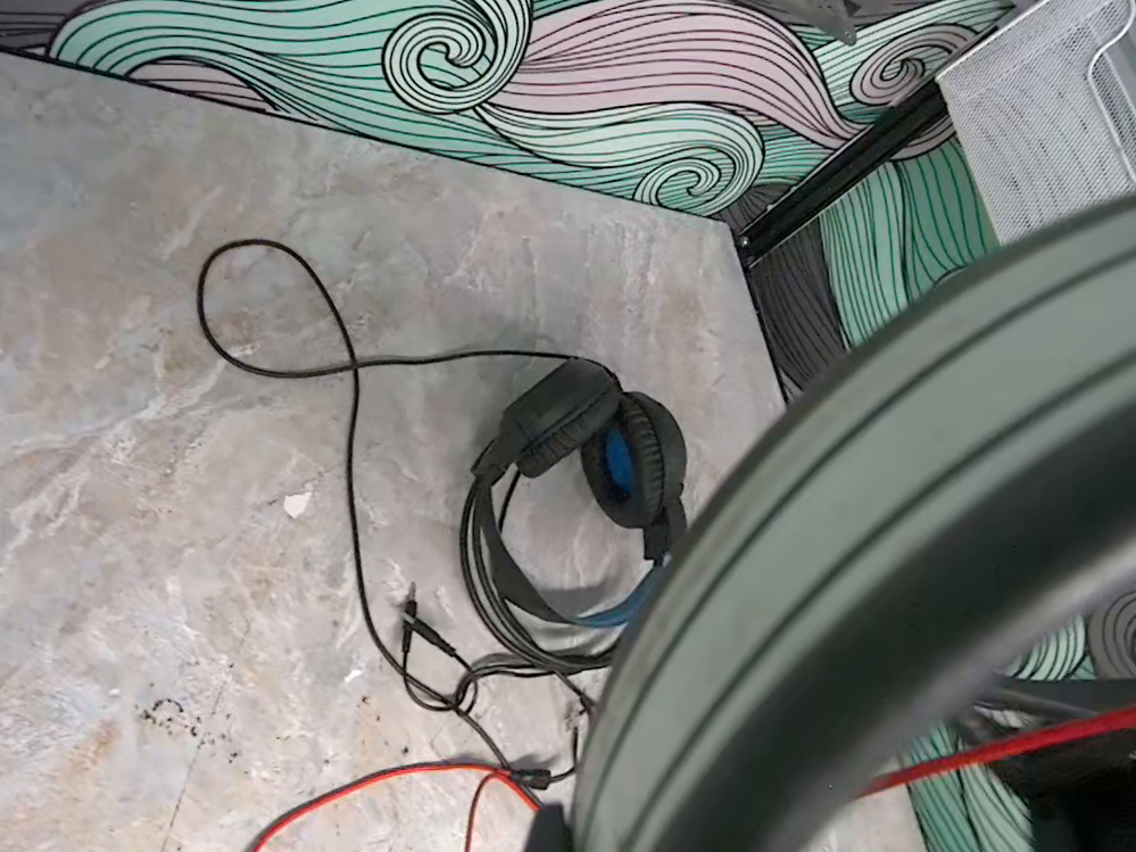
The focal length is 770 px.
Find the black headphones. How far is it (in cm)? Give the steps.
Pixel: (582, 413)
Opposite edges: (517, 606), (643, 395)
Apparent span = sqrt((643 - 517)^2 + (606 - 395)^2) = 246 px
True span: about 18.1 cm
Distance = focal length * true span / apparent span = 770 * 18.1 / 246 = 56.7 cm
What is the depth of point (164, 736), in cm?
43.0
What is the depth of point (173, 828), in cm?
41.6
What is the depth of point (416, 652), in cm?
53.0
